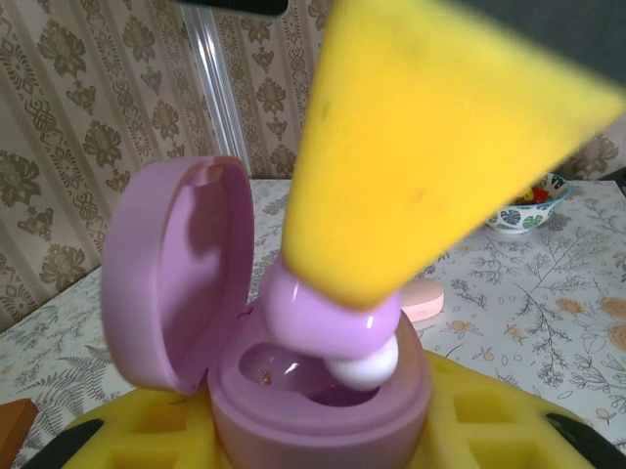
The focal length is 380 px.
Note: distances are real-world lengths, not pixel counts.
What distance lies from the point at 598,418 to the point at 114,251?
1.087ft

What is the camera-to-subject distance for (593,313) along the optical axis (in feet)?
1.129

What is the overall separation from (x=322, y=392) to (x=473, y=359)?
0.983 ft

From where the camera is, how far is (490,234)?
0.486 meters

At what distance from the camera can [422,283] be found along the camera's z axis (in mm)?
379

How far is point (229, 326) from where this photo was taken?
0.082 meters

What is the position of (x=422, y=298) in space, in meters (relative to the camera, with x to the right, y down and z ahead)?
(0.101, 0.060, 0.363)

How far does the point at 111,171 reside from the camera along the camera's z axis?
604 millimetres

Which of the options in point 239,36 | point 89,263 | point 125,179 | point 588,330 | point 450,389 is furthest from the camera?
point 239,36

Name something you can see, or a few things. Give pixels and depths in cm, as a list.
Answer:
- floral counter (548, 322): 34.3 cm
- patterned bowl (528, 203): 46.8 cm
- pink pebble-shaped case (427, 298): 36.2 cm
- hinged lid (171, 278): 6.8 cm
- lilac earbud (328, 315): 5.2 cm

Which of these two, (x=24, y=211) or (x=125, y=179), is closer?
(x=24, y=211)

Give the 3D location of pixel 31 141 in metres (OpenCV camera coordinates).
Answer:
(-0.375, -0.124, 0.497)

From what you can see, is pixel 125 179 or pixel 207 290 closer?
pixel 207 290

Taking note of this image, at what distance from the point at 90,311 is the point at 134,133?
31.7 centimetres

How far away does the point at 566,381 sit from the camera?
0.950 ft

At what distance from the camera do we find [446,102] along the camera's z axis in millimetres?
38

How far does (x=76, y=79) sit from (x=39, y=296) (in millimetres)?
312

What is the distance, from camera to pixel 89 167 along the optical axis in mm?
571
